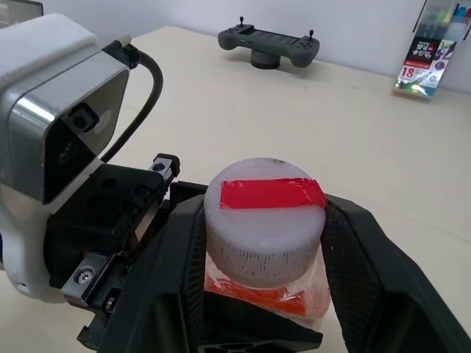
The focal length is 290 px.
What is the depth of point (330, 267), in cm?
8.3
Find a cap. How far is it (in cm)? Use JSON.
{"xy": [265, 209], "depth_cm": 8.8}
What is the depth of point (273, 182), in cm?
9.3
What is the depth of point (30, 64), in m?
0.08
